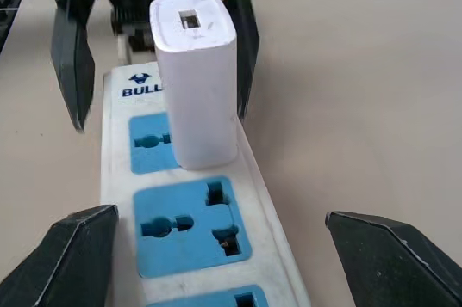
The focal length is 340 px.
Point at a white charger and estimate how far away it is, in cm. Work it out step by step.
Location: (192, 24)
Edge pixels: (163, 85), (235, 72)
Apparent size = sqrt((235 - 163)**2 + (85 - 72)**2) = 73 px
Actual size ~ 2.1 cm
Distance = focal length * actual size / apparent size = 340 * 2.1 / 73 = 9.8 cm
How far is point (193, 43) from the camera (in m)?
0.091
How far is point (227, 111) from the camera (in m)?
0.103
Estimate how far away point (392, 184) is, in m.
0.147
